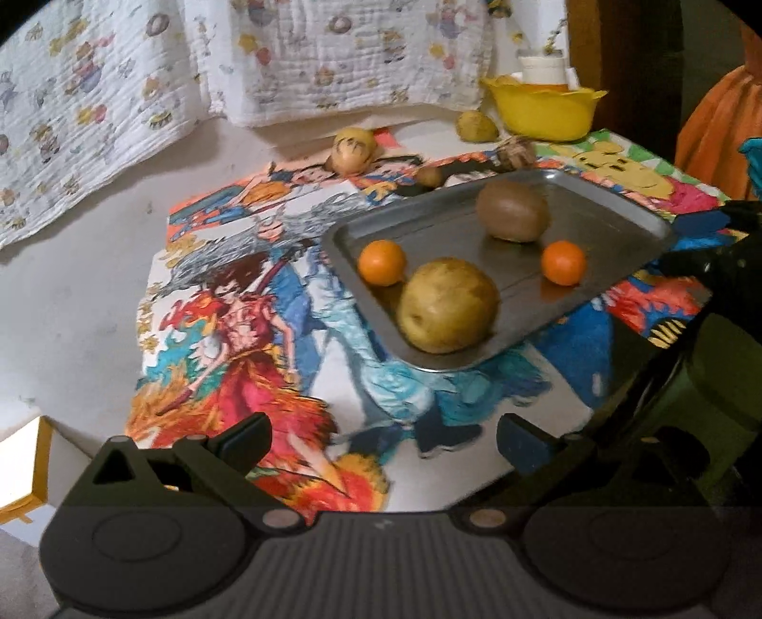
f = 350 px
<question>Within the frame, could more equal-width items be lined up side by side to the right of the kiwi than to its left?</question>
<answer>no</answer>
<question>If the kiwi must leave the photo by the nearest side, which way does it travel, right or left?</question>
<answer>right</answer>
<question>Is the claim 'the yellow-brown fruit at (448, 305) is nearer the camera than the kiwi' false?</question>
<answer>no</answer>
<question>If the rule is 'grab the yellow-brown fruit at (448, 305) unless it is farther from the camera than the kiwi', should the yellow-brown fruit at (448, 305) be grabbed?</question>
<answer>yes</answer>
